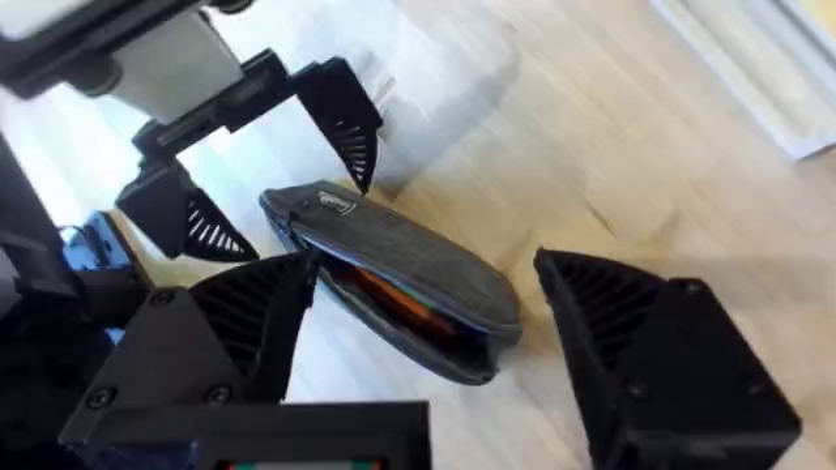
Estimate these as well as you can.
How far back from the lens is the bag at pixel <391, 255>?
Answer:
The bag at pixel <391, 255> sits about 34.9 centimetres away.
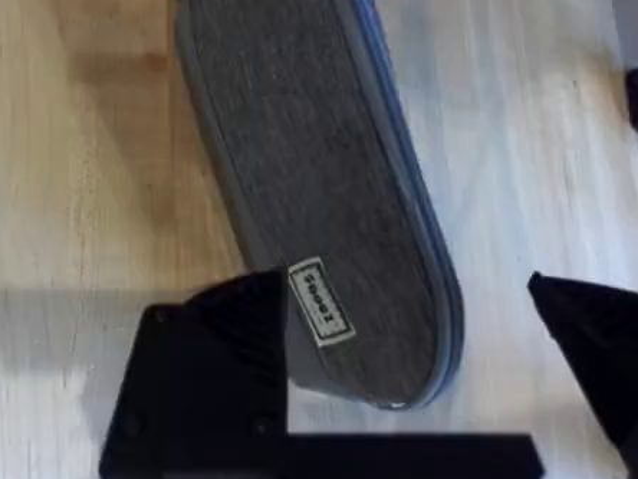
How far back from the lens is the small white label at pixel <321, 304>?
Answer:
The small white label at pixel <321, 304> sits about 22.1 centimetres away.
